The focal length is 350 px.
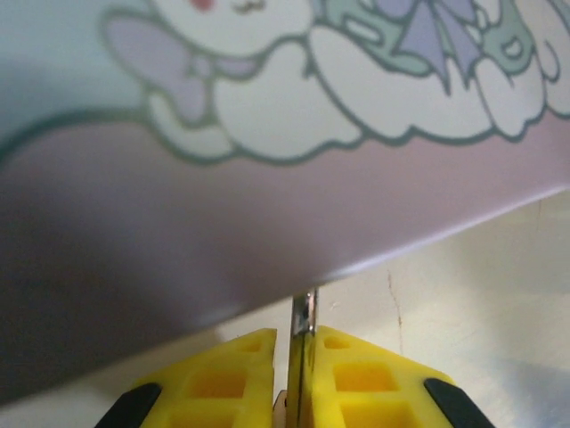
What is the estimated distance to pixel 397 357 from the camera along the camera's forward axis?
2.85 inches

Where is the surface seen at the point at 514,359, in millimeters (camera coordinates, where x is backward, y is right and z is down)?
(-172, 113, 73)

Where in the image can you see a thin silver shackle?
(305, 314)

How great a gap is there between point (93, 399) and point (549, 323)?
0.22 m

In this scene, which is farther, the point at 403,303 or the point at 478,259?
the point at 478,259

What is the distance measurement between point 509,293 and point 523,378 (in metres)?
0.04

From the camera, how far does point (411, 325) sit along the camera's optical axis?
0.453ft

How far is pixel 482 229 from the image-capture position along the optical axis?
0.560 ft

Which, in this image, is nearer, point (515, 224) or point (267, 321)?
point (267, 321)

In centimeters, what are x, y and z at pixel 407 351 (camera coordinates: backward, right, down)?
(-13.5, 4.7, 5.4)

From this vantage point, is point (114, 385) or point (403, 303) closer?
point (114, 385)

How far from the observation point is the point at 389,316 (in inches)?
5.23

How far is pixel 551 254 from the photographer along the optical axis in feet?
0.67

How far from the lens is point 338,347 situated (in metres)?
0.08

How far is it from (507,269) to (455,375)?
0.07 m

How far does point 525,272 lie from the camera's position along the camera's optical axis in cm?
18.7

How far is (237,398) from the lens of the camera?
0.210ft

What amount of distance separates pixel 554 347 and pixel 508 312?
1.91 inches
